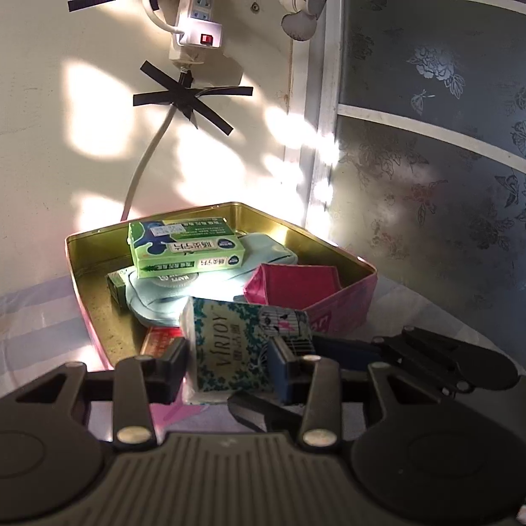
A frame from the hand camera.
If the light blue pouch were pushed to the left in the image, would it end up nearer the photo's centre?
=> No.
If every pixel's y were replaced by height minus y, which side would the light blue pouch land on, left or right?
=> Left.
